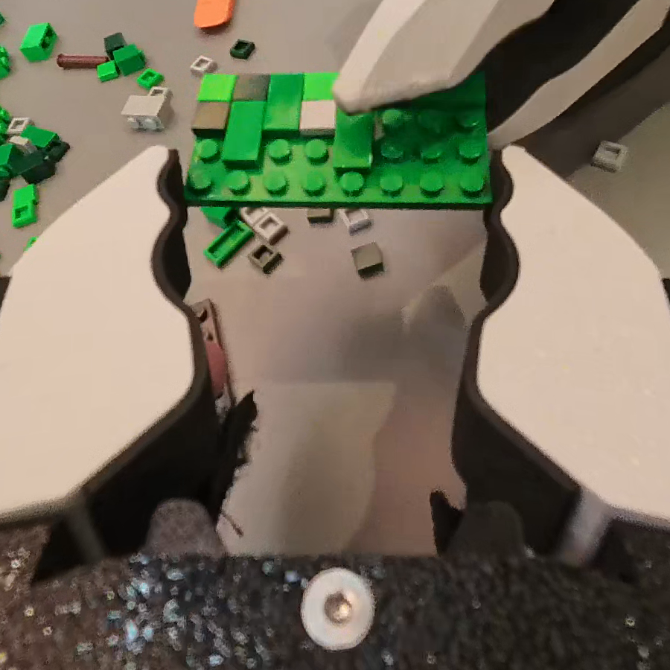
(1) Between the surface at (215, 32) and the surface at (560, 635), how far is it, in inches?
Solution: 9.7 in.
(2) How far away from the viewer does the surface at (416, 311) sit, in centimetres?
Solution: 17.4 cm.
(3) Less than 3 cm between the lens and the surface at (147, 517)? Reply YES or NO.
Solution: NO.
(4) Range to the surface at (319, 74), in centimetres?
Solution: 12.5 cm.
